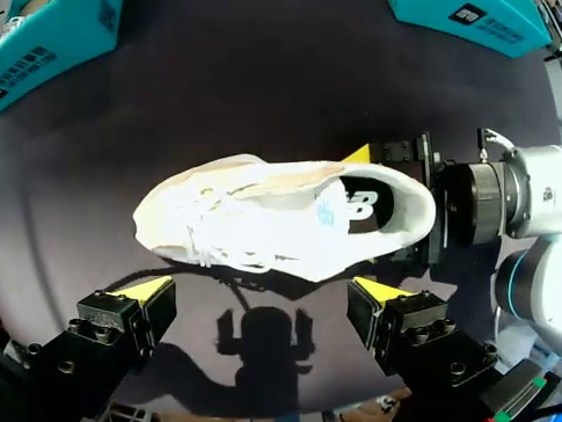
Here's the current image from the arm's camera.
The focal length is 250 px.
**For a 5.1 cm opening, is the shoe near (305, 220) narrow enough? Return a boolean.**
False

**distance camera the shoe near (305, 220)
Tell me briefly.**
Looks like 18.6 cm.

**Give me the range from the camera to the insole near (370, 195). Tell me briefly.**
Depth: 23.1 cm.

